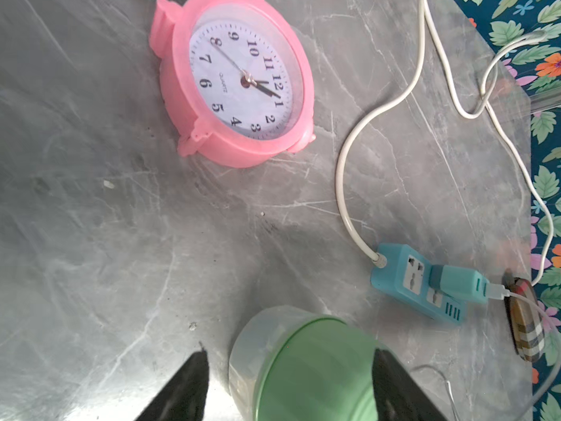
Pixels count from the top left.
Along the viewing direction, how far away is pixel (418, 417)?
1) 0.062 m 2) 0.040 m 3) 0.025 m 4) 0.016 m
1
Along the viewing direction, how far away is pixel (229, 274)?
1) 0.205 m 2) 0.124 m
1
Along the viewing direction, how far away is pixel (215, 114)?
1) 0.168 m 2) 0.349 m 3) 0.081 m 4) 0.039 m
1
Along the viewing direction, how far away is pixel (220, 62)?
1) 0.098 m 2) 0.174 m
2
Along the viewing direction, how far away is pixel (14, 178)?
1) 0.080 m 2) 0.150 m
2
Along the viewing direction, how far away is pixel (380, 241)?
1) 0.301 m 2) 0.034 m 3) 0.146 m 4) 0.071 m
1
